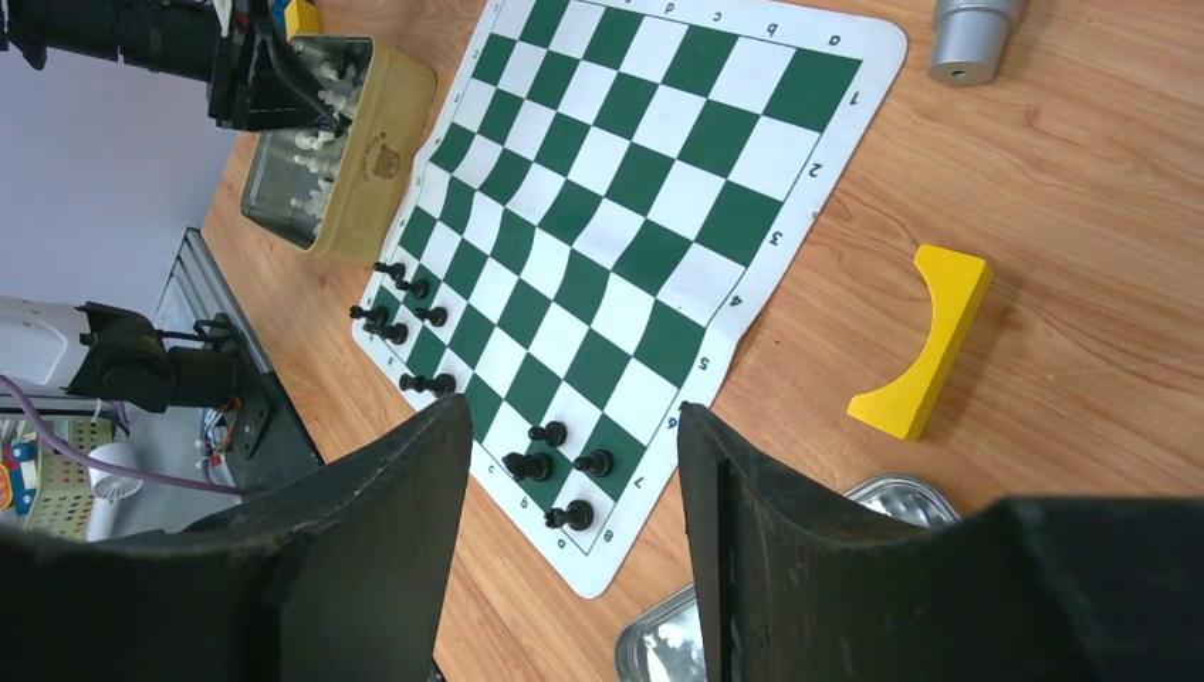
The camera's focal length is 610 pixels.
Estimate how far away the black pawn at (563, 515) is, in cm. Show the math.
True span: about 2.8 cm
Edge pixels: (544, 515), (592, 515)
Apparent span = 592 - 544 = 48 px
Distance from the camera = focal length * true span / apparent span = 610 * 2.8 / 48 = 35.6 cm
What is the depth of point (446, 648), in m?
0.408
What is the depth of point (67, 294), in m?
0.790
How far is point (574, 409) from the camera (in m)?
0.367
